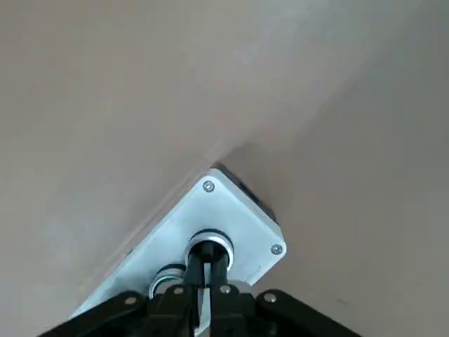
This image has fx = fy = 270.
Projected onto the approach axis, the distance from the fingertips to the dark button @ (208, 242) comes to 0.5 centimeters.
